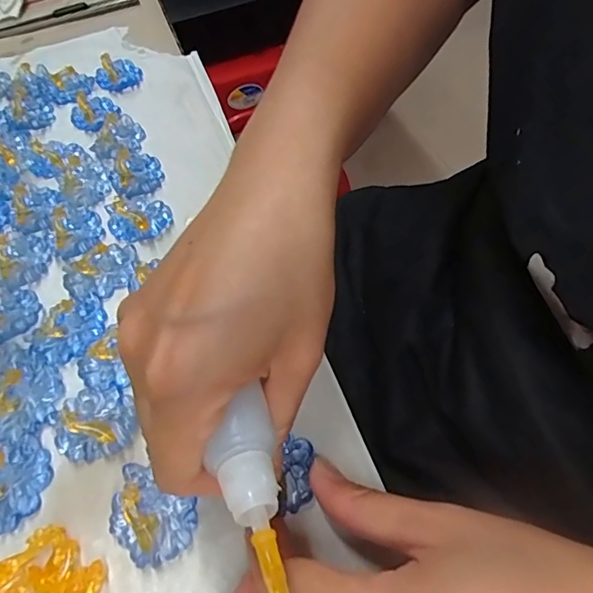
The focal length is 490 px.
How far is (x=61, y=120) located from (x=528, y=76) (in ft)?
0.944

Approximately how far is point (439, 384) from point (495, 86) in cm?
16.8

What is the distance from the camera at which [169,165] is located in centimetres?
29.6

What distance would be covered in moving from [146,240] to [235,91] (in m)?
0.571

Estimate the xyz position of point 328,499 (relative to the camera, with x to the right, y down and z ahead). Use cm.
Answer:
(1.1, 7.1, 17.7)

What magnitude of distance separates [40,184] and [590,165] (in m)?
0.286

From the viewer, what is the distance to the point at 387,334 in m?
0.310

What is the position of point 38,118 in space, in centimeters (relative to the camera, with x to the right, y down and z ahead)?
(-17.5, -12.1, 32.2)

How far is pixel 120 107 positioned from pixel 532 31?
25.2 cm

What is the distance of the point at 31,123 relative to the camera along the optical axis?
31.3 cm

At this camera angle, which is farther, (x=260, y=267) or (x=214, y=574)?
(x=214, y=574)

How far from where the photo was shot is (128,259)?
10.11 inches

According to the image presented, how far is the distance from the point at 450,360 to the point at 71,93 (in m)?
0.312

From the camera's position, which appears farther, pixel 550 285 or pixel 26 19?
pixel 26 19

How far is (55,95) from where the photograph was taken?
33.7cm

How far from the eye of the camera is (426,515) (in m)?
0.162

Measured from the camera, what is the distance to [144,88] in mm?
338

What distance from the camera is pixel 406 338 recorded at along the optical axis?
1.011 feet

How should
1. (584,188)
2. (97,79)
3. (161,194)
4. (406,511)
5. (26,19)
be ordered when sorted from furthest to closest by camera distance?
(26,19), (97,79), (161,194), (584,188), (406,511)

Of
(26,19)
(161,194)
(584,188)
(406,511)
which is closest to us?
(406,511)

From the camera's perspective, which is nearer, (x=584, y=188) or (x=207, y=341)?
(x=207, y=341)

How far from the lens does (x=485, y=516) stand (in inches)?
6.22

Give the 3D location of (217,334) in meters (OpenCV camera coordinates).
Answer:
(-0.022, 0.010, 0.139)
